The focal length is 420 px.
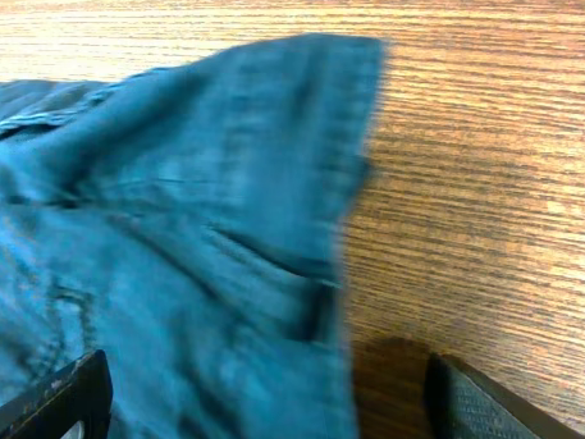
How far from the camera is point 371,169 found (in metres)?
0.118

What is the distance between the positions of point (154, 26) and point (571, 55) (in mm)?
139

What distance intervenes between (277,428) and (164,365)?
0.041 meters

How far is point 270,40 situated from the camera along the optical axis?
0.139 m

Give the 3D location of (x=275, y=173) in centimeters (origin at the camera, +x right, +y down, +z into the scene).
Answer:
(-0.5, -1.4, 13.0)

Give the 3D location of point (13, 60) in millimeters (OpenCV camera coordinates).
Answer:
(-128, -73, 184)

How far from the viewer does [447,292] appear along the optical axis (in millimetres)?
105

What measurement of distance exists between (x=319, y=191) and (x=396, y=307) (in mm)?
40

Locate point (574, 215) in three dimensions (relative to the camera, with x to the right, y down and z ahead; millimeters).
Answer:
(66, -1, 99)

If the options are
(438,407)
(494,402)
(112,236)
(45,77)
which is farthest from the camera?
(45,77)

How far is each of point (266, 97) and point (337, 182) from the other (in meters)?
0.039

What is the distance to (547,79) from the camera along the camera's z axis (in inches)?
4.26

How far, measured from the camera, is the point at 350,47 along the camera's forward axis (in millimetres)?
129

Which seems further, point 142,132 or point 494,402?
point 142,132

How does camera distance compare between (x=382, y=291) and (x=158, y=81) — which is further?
(x=158, y=81)

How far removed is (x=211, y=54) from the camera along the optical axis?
0.480ft

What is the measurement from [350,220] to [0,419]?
0.287 ft

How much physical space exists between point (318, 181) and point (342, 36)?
0.047m

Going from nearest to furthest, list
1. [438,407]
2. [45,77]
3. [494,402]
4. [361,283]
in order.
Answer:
[494,402] < [438,407] < [361,283] < [45,77]

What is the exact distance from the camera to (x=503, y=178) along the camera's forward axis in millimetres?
106

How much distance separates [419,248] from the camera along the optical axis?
0.357 feet

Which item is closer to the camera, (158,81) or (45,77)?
(158,81)

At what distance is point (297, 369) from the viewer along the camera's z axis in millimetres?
117
